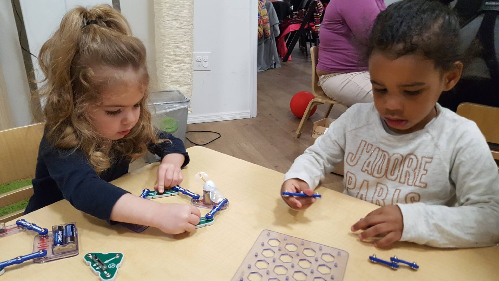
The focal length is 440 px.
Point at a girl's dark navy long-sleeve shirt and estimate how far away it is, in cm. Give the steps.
Pixel: (86, 179)
Endpoints: (33, 189), (187, 155)
Apparent size = sqrt((187 - 33)^2 + (189 - 155)^2) = 158 px
Physical size ≈ 31.1 cm
Distance = focal length * physical size / apparent size = 440 * 31.1 / 158 = 86.6 cm
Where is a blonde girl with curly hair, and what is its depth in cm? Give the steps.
Pixel: (103, 125)
Endpoints: (73, 9), (129, 223)
Apparent size = sqrt((129 - 73)^2 + (223 - 9)^2) = 221 px
Physical size ≈ 44.1 cm
Distance = focal length * physical size / apparent size = 440 * 44.1 / 221 = 87.8 cm
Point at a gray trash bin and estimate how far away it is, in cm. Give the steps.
Pixel: (169, 114)
Endpoints: (157, 159), (170, 90)
Apparent size = sqrt((170 - 157)^2 + (159 - 90)^2) = 70 px
Physical size ≈ 27.3 cm
Distance = focal length * physical size / apparent size = 440 * 27.3 / 70 = 171.6 cm
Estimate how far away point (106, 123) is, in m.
0.883
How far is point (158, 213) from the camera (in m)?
0.798
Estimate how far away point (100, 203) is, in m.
0.799
